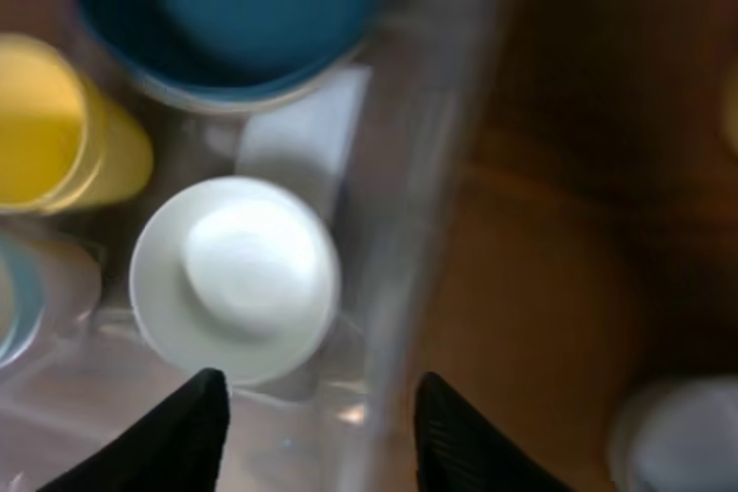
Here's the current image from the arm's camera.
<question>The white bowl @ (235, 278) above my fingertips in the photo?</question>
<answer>Yes.</answer>
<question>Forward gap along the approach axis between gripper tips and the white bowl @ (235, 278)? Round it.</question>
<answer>~18 cm.</answer>
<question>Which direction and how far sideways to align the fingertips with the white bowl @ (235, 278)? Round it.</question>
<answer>Left 5 cm.</answer>
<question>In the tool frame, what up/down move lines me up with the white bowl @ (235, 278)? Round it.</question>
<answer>Down 7 cm.</answer>
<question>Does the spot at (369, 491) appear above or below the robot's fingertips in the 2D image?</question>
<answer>Below.</answer>
